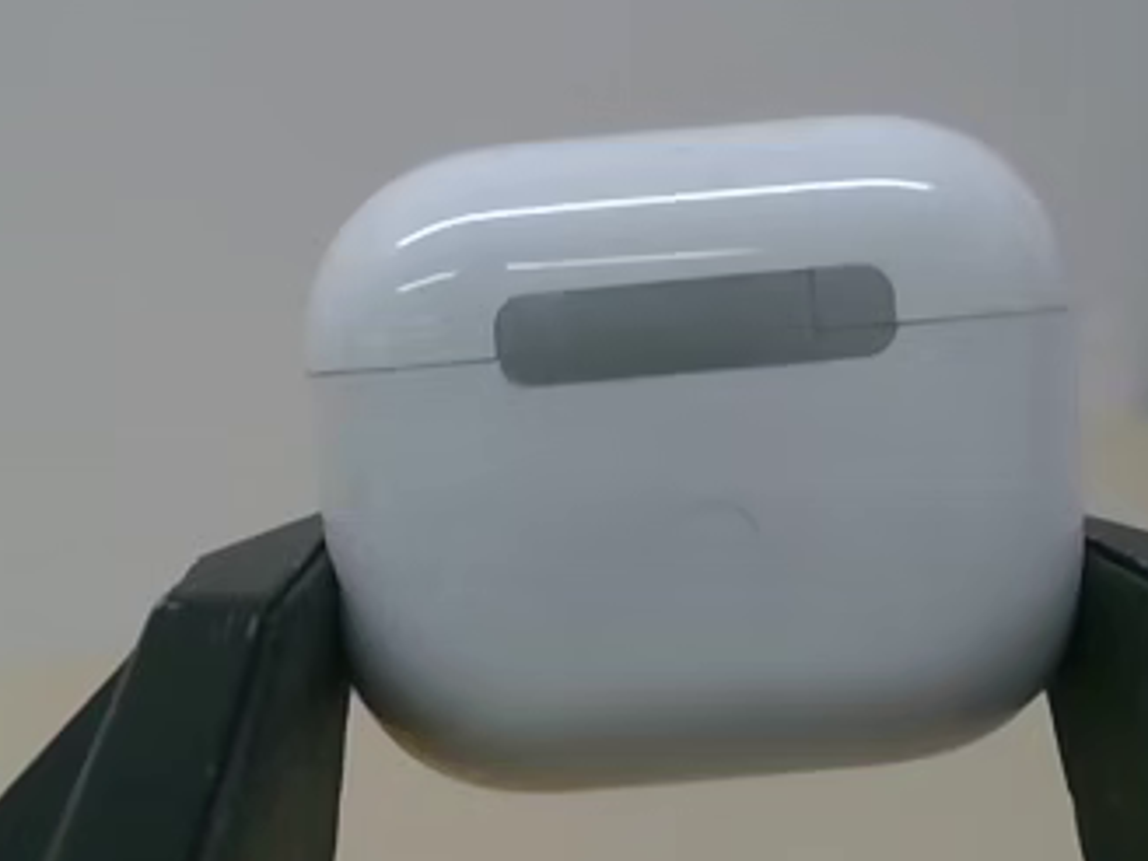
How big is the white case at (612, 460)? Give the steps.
Physical size ≈ 4.8 cm
Endpoints: (323, 485), (1076, 421)
Apparent size = √((1076 − 323)² + (485 − 421)²) = 756 px
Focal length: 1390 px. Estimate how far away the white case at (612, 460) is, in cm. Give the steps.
Distance = focal length × physical size ÷ apparent size = 1390 × 4.8 ÷ 756 = 8.8 cm
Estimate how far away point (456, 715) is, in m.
0.09
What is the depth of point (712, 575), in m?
0.09
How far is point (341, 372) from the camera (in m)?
0.09
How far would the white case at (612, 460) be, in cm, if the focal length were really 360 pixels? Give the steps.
Distance = focal length × physical size ÷ apparent size = 360 × 4.8 ÷ 756 = 2.3 cm
